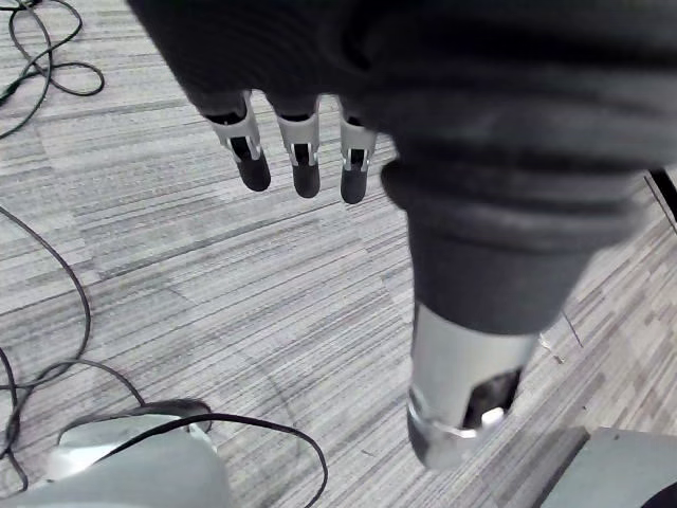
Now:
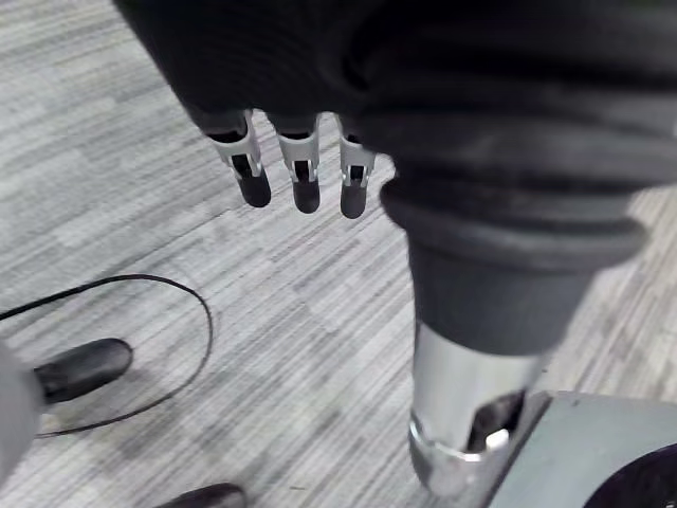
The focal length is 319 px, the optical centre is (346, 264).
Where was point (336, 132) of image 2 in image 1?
hidden
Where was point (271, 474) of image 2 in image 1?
[350, 433]
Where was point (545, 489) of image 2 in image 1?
[588, 507]
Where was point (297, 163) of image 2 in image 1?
on the gripper
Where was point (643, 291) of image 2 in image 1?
[671, 358]
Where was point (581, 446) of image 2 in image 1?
[622, 472]
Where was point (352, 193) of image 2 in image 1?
on the gripper
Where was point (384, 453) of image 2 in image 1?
hidden
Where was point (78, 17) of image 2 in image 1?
hidden
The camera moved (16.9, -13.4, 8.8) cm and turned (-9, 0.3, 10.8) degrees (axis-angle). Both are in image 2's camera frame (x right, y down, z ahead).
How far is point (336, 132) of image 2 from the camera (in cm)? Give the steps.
Match in image 1: hidden, so can't triangulate
Depth by eye ≈ 69.3 cm
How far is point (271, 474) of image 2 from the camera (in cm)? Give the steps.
Match in image 1: (350, 433)
Lens distortion: small
With the camera's turn undone = (350, 433) rotated by (9, -0.3, -10.8) degrees = (373, 370)
Shift in y = 370 − 474 = -104 px
Pixels from centre = 370 − 264 = 106 px
Depth = (focal length × move down − pixels from centre × move ahead) ÷ shift = (319 × (-13.4) − 106 × 8.8) ÷ (-104) = (-4274.6 − 932.8) ÷ (-104) = -5207.4 ÷ (-104) = 50.1 cm
